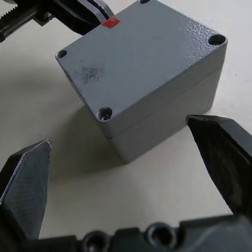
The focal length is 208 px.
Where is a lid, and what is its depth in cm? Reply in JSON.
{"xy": [144, 58], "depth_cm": 12.1}
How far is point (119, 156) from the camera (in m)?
0.14
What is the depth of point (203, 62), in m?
0.11
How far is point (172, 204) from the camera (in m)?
0.14
